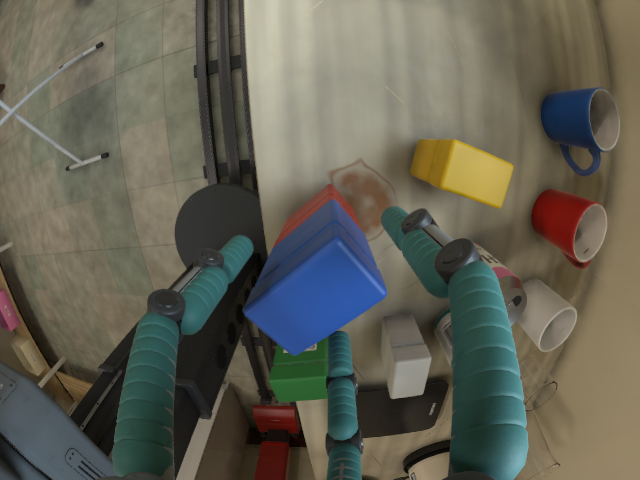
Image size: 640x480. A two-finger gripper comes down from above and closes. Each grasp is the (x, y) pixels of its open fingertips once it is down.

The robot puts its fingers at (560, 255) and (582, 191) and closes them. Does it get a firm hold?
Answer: Yes

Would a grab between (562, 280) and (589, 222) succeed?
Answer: No

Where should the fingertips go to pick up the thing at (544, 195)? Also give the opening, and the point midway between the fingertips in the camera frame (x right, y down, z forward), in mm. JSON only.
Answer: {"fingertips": [[564, 256], [586, 194]], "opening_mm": 90, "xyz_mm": [337, -19, 258]}

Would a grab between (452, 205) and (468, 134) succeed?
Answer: Yes

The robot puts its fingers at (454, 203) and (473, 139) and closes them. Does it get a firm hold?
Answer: Yes

